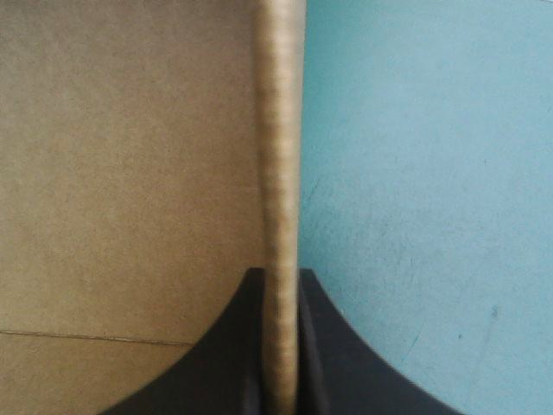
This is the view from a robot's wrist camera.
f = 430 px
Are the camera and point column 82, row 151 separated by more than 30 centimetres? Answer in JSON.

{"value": false}

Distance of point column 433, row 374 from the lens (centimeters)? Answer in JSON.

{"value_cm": 36.9}

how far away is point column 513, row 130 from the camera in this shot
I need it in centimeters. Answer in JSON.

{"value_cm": 43.0}

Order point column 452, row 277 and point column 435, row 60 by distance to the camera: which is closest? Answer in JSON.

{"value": "point column 452, row 277"}

